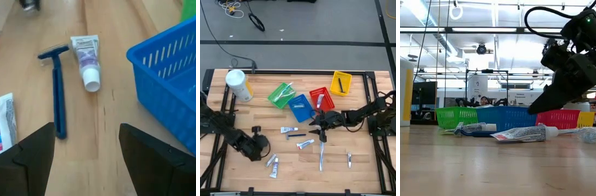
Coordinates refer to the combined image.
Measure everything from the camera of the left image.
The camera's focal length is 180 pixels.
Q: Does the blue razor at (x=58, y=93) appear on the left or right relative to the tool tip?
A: left
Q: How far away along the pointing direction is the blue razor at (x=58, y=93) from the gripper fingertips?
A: 78 mm
